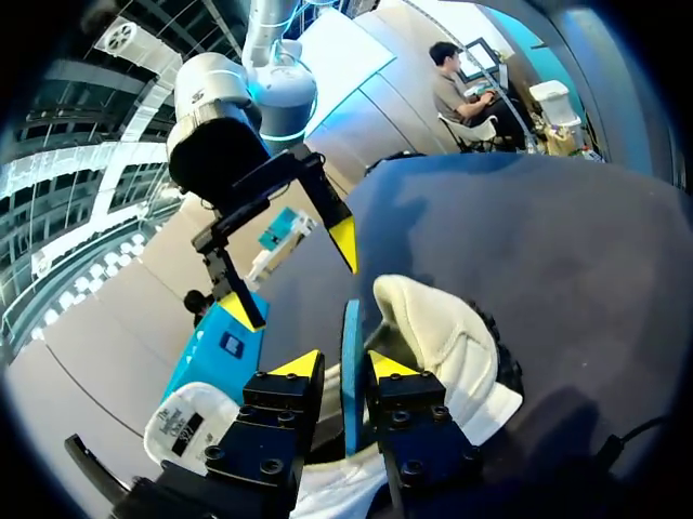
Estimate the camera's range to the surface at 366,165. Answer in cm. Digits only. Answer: 204.1
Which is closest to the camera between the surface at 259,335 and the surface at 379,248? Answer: surface at 379,248
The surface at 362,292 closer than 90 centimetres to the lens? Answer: Yes.
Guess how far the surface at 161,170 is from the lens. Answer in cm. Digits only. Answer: 441.2
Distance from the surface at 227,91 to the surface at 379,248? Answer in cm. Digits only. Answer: 34.3
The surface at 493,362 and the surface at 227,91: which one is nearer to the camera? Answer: surface at 493,362
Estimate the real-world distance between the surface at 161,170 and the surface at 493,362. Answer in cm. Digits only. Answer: 721.7
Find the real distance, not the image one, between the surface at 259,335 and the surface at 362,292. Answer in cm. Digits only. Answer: 33.4
